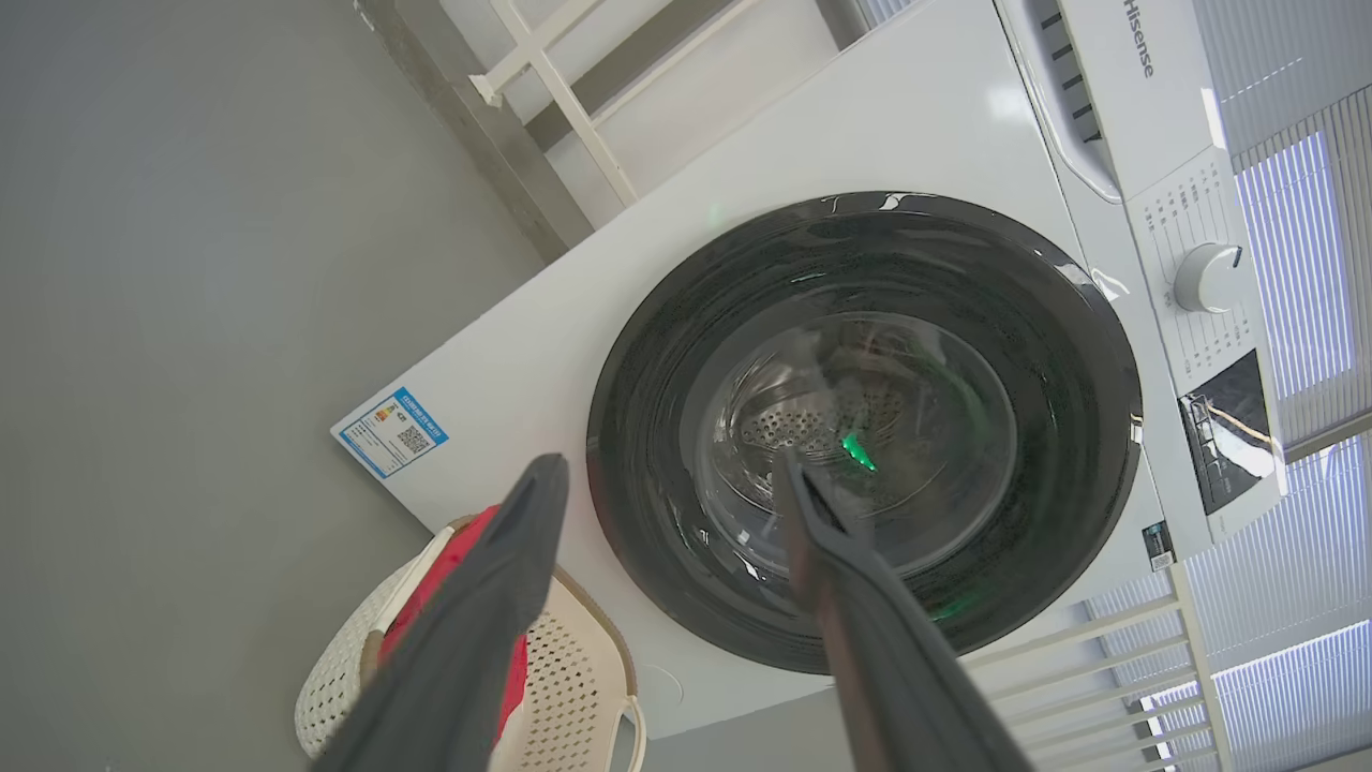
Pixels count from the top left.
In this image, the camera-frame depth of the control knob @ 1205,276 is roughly 38cm.
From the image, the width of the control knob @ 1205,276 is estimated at 5cm.
